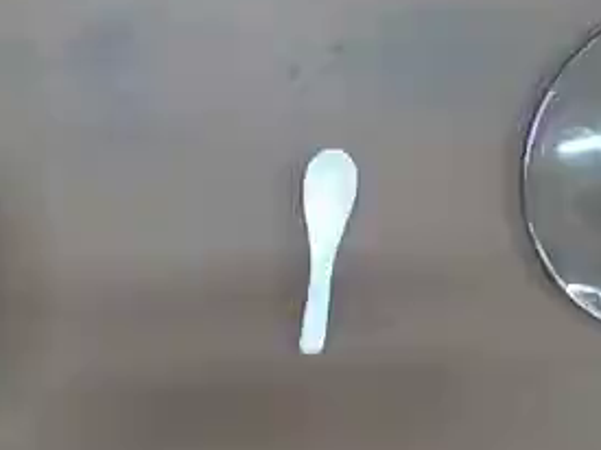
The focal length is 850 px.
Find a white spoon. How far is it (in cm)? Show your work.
Location: (331, 173)
Endpoints: (302, 352), (336, 150)
Span in pixels = √((336 − 302)² + (352 − 150)²) = 205 px
True span ≈ 14.5 cm
Depth = focal length × true span ÷ span in pixels = 850 × 14.5 ÷ 205 = 60.1 cm
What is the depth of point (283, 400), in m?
0.614
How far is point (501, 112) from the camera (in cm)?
57.8
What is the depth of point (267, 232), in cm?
59.4
